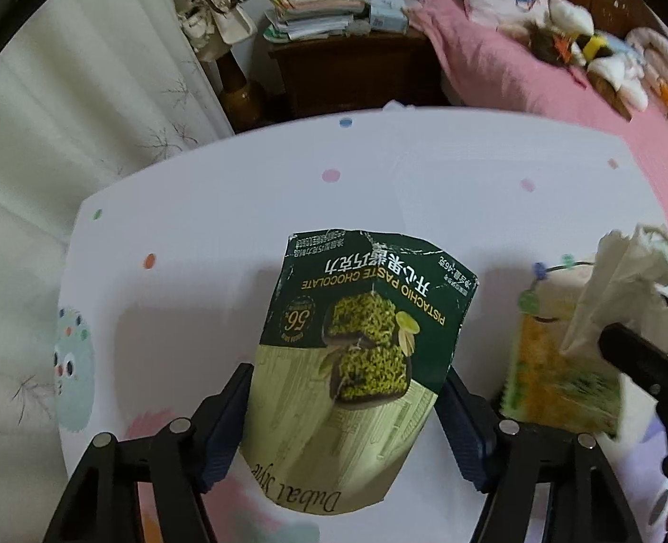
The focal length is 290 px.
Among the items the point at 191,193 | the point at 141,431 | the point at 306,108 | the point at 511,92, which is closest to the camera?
the point at 141,431

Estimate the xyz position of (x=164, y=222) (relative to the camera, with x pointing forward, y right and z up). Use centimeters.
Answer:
(20.0, -13.3, 4.1)

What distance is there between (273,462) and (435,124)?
0.244 metres

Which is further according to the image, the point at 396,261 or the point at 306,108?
the point at 306,108

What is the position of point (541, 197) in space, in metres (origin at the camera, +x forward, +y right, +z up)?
(0.174, 0.155, 0.059)

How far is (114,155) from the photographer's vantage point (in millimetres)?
315

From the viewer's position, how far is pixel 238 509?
125 mm

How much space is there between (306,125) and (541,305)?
21.7cm

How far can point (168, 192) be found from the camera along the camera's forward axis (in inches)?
8.32

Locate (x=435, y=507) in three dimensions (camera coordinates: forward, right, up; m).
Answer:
(0.115, 0.056, -0.130)

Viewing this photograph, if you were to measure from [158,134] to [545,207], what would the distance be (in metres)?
0.535

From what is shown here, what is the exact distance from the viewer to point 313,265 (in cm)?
10.5

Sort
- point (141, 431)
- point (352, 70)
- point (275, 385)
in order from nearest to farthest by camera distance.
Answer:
point (275, 385) → point (141, 431) → point (352, 70)

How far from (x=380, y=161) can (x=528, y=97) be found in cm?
50.3

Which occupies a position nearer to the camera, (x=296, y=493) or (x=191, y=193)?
(x=296, y=493)

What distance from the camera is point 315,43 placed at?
60.1 cm

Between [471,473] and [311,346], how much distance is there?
63 mm

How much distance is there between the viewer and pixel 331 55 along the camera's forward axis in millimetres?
643

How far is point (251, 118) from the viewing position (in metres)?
0.925

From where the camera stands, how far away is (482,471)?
57mm

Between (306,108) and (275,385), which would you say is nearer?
(275,385)

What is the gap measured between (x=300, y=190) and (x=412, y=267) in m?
0.124

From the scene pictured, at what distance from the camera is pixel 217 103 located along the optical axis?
703 mm
